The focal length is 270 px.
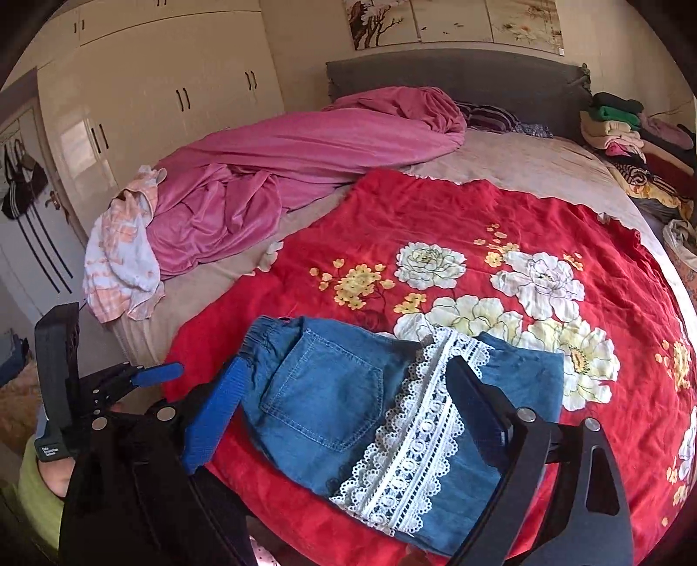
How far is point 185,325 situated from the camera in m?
0.373

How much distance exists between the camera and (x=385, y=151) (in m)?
0.736

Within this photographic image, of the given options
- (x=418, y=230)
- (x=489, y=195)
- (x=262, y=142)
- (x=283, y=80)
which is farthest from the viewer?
(x=283, y=80)

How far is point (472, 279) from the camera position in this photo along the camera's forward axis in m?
0.359

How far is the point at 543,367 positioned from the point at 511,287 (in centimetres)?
15.0

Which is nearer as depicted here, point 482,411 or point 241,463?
point 482,411

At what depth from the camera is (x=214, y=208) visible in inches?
23.21

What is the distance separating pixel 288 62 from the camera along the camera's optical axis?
2.005 metres

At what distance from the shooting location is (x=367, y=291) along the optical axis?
0.387 meters

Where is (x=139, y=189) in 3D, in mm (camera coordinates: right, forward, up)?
(-547, 515, 256)

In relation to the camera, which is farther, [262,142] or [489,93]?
[489,93]

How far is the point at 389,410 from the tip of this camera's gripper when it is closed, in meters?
0.138

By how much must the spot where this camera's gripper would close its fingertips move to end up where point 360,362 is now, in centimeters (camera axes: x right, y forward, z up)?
(1.5, 14.9, -4.6)

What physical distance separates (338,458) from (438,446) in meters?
0.093

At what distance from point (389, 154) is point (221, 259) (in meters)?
0.568

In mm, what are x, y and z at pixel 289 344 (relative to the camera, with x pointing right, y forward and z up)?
(-62, 282, -63)

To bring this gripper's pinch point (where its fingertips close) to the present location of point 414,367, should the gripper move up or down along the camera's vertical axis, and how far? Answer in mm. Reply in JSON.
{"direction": "down", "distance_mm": 44}

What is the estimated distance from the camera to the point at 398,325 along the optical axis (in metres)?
0.328

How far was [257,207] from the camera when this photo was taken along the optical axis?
1.977ft

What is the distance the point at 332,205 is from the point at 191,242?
375 millimetres

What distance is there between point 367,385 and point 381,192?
519 mm

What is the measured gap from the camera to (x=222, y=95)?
179.1cm

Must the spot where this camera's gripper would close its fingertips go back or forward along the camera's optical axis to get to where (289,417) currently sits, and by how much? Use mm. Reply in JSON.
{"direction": "forward", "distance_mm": 102}

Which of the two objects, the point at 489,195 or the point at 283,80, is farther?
the point at 283,80

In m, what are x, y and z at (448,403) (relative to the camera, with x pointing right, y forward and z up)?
(0.094, 0.216, -0.107)

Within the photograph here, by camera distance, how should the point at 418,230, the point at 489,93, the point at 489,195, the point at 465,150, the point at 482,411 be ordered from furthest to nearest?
the point at 489,93, the point at 465,150, the point at 489,195, the point at 418,230, the point at 482,411

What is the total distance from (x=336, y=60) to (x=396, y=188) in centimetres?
219.3
